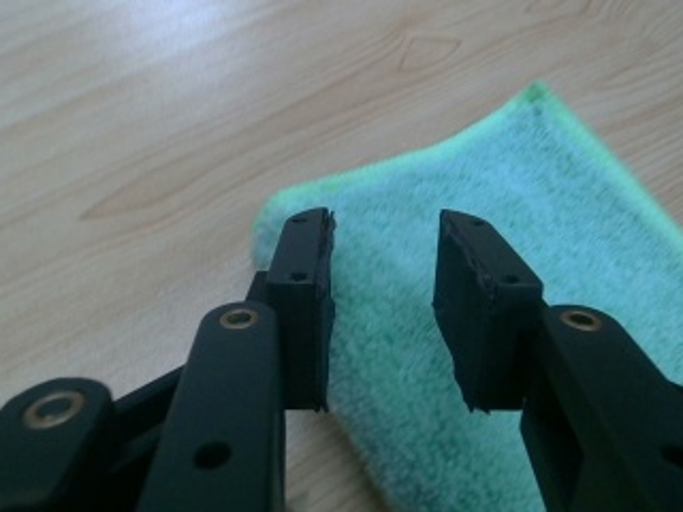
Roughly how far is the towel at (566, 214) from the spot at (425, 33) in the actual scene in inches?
4
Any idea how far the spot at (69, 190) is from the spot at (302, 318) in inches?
5
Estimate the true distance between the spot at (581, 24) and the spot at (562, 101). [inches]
2
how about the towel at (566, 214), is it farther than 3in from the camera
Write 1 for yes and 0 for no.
1
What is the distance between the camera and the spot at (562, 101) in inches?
7
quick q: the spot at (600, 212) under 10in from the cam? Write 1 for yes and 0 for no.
1
